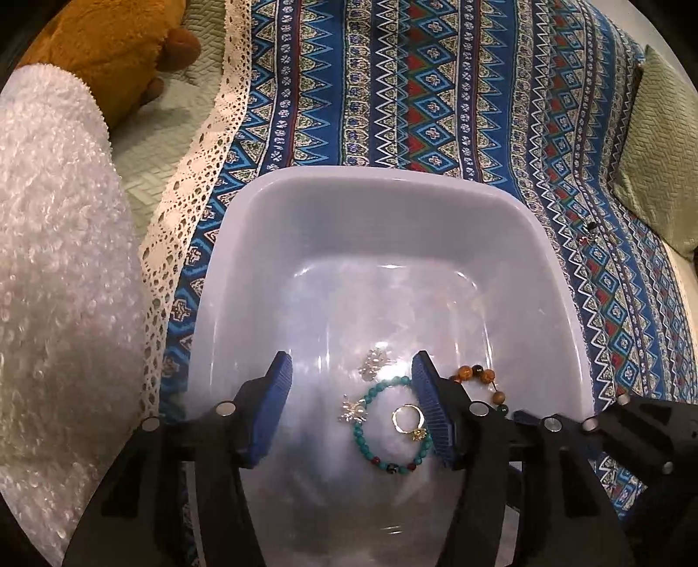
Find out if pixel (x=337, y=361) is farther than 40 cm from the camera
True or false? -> False.
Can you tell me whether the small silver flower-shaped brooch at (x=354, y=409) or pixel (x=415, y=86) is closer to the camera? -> The small silver flower-shaped brooch at (x=354, y=409).
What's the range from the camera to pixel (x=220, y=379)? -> 10.0 cm.
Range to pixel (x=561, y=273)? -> 13.6 cm.
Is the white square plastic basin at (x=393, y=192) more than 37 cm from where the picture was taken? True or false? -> False.
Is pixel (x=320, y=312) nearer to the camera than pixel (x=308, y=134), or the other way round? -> Pixel (x=320, y=312).
